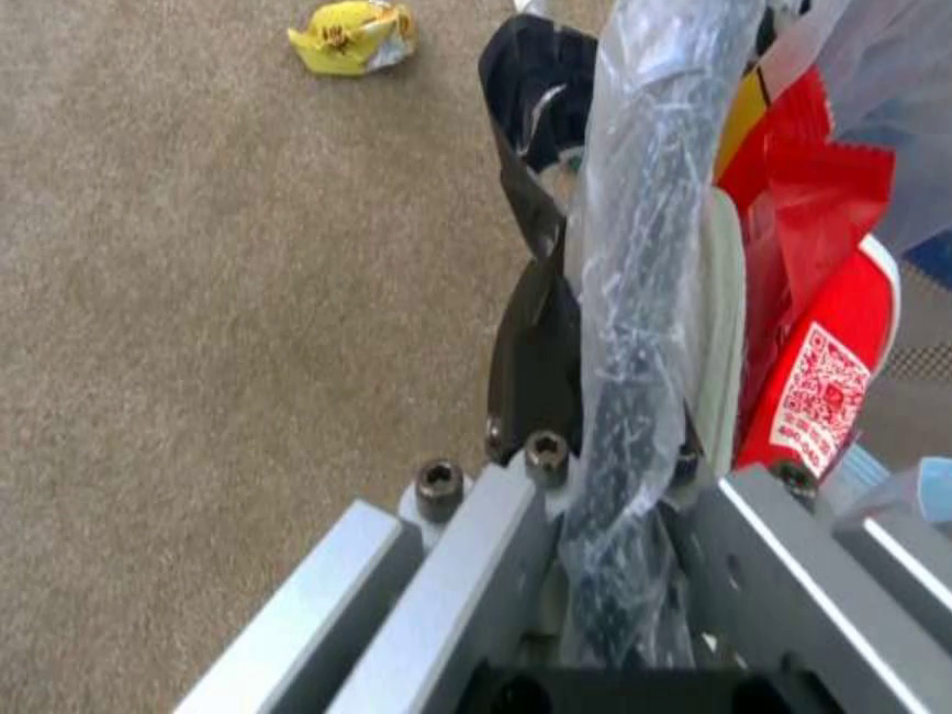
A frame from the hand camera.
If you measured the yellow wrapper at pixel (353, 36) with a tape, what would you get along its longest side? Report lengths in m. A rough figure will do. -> 0.09 m.
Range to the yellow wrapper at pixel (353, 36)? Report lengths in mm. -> 420 mm.
